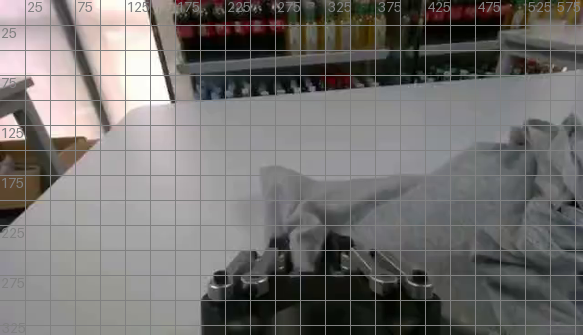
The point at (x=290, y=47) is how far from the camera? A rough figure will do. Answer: 49 in from the camera.
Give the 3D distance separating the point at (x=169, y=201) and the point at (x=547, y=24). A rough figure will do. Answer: It's about 55 in.
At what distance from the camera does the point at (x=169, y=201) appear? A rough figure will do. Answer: The depth is 12 in.
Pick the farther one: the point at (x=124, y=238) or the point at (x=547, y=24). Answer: The point at (x=547, y=24) is the farther one.
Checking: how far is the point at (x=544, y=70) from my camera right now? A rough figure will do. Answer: The camera is 56 in from the point at (x=544, y=70).
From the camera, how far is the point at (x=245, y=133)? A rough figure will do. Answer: About 17 in.
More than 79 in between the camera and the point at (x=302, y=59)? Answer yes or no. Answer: no
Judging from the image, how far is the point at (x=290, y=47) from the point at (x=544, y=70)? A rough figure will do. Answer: 48 in or so.
